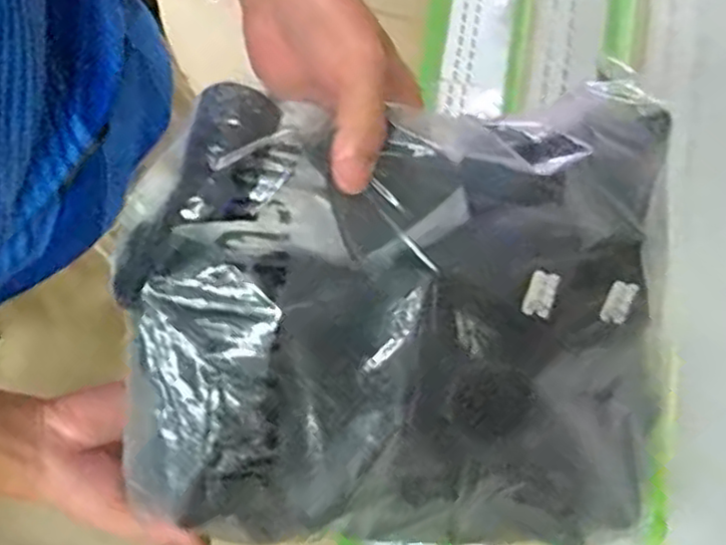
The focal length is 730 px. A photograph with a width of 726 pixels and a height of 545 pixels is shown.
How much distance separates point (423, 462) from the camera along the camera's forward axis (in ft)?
1.37

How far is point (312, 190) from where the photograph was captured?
15.47 inches

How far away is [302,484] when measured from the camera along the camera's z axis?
39.8 centimetres

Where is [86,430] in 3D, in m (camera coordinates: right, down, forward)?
(-0.171, 0.098, 0.442)

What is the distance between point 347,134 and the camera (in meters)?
0.36

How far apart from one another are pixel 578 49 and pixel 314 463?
0.77 metres

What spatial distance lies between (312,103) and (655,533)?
0.36 metres

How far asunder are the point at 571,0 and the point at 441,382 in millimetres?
788

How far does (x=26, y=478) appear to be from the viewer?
42.8cm

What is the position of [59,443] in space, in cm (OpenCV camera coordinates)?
(-18.8, 10.6, 44.2)

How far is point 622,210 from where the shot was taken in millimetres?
392

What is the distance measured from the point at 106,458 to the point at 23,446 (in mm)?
50

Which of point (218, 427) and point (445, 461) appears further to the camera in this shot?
point (445, 461)

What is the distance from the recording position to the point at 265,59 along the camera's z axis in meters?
0.39

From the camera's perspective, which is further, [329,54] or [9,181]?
[9,181]

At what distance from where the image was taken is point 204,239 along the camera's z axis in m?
0.37

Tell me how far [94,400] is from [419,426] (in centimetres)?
20.0

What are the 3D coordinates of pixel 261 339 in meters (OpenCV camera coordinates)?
(-0.052, 0.034, 0.368)

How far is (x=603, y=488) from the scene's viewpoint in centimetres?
47.5

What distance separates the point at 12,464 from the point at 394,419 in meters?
0.23
